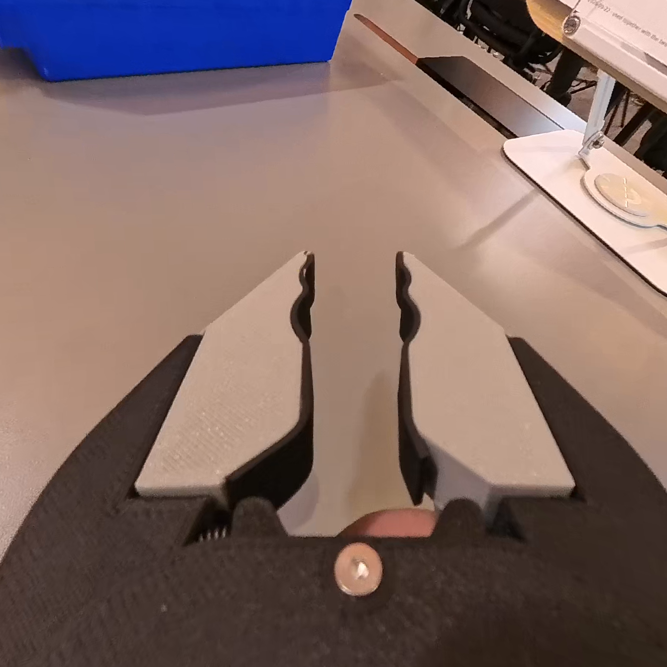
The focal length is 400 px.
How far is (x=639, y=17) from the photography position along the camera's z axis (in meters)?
0.242

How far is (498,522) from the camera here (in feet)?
0.215

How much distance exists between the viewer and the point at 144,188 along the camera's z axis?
9.85 inches

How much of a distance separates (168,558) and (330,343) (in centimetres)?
16.8

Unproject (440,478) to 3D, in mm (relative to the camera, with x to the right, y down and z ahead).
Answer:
(19, 24, 71)

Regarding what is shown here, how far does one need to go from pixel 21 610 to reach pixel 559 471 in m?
0.077

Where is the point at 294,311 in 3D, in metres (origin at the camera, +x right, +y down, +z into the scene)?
(-0.010, -0.006, 0.103)

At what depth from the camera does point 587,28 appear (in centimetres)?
25.6

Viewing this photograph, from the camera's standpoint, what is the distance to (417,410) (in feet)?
0.251

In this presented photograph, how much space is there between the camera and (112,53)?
285mm

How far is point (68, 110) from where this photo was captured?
0.273 meters

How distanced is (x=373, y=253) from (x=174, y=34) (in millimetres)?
234

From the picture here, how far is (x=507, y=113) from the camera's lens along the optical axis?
441mm

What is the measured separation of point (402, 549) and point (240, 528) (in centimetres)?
2.3

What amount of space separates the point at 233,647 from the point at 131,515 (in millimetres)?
26

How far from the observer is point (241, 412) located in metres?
0.078

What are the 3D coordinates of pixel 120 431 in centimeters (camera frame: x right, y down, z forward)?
(-3.7, 1.7, 7.6)
